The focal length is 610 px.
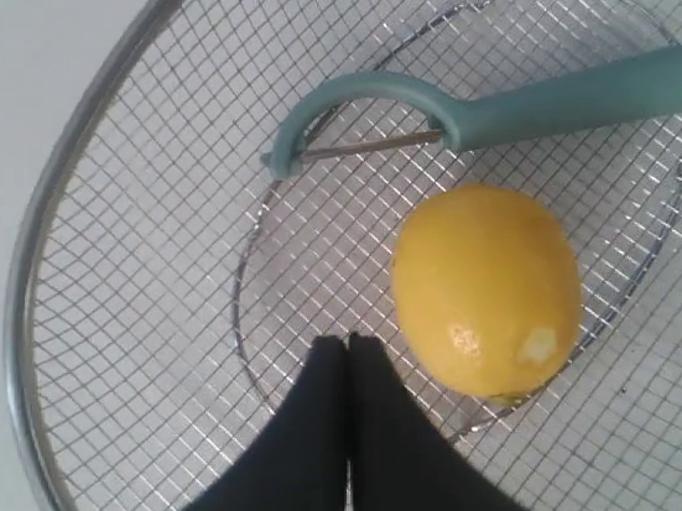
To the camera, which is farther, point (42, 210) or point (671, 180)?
point (671, 180)

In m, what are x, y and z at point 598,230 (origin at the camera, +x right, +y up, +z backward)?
(0.097, 0.009, -0.231)

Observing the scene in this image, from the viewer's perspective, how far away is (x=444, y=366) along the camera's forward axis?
0.590 ft

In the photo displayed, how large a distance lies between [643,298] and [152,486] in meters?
0.192

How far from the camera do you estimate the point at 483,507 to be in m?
0.066

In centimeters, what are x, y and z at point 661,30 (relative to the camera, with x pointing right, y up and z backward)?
(12.8, 9.0, -24.1)

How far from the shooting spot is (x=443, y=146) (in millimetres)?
221

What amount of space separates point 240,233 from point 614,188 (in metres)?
0.143

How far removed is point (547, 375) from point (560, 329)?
16 mm

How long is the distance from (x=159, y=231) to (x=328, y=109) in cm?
7.6

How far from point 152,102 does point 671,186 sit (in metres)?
0.196

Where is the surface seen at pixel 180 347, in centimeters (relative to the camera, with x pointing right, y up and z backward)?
(-6.0, -3.4, -23.0)

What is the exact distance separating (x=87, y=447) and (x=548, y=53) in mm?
232

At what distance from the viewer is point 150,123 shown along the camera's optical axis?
0.717 feet

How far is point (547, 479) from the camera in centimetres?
22.9

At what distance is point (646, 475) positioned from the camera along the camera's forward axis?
22.9cm

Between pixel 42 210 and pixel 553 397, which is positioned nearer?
pixel 42 210

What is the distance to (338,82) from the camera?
8.44 inches

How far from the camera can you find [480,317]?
170 millimetres

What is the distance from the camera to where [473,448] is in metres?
0.219

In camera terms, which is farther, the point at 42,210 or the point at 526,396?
the point at 526,396

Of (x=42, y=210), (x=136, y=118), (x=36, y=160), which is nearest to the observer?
(x=42, y=210)

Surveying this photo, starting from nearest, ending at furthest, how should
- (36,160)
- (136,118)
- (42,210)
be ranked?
(42,210)
(136,118)
(36,160)
